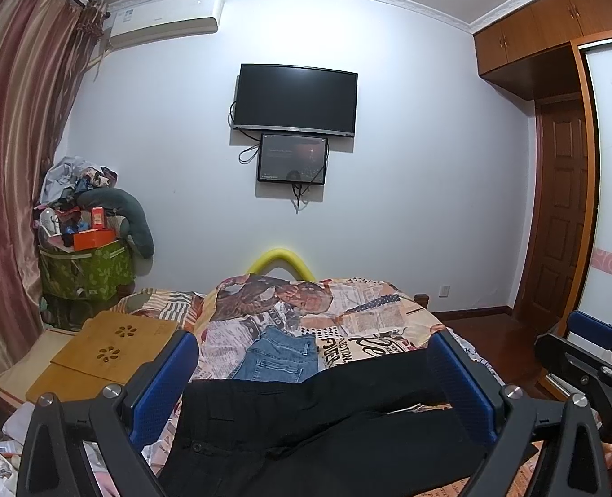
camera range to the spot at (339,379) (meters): 0.56
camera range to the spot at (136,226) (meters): 1.47
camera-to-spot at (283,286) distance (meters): 1.01
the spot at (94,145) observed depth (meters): 1.43
